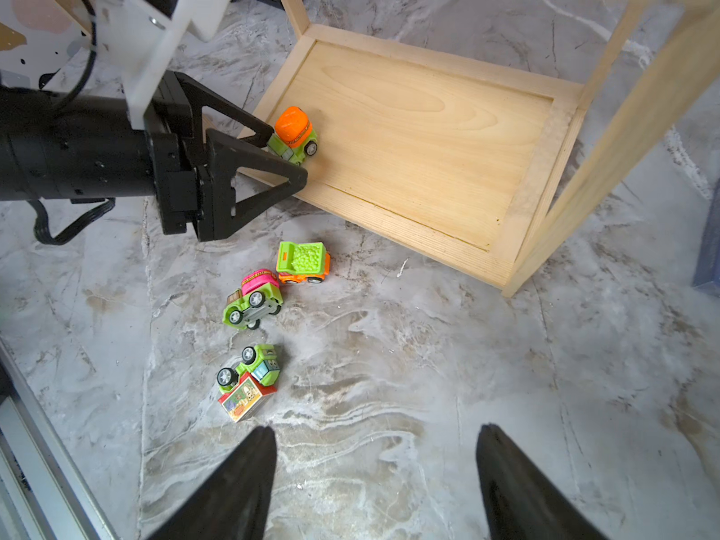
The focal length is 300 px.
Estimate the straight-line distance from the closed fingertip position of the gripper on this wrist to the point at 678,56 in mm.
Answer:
127

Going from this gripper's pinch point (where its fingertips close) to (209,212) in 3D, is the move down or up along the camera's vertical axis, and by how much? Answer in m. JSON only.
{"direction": "up", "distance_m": 0.084}

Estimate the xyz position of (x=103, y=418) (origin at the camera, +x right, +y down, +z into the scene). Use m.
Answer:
(-0.238, 0.129, 0.298)

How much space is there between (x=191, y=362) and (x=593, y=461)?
1.076 feet

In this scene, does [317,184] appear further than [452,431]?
Yes

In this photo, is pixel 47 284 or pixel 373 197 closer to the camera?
pixel 373 197

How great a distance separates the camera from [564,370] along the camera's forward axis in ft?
0.691

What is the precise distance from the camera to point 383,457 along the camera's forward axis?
0.226 metres

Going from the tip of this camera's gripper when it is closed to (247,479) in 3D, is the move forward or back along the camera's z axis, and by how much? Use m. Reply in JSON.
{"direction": "back", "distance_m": 0.018}

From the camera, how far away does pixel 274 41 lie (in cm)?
38.6

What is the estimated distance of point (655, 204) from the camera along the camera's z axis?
224 millimetres

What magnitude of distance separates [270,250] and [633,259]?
0.307m

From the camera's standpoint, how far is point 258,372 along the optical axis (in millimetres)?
243

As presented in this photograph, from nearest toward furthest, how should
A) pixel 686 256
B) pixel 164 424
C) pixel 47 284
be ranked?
pixel 686 256, pixel 164 424, pixel 47 284

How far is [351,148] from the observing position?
285mm

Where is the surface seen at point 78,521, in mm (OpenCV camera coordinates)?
(-240, 201, 275)

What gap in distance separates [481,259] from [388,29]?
28.4 centimetres

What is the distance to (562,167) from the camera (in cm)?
23.1

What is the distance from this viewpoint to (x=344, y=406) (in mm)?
244

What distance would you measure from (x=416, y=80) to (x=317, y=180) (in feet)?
0.434

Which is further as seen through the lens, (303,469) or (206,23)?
(303,469)

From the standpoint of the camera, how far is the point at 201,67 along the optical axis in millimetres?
407

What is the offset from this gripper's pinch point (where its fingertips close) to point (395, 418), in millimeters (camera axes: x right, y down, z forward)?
(22, 56, 136)

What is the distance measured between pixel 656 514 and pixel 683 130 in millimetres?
268

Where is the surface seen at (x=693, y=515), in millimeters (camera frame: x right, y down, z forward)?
(203, 140, 173)

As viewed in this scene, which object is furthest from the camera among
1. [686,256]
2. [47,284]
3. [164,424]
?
[47,284]

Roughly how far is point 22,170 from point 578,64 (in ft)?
1.378
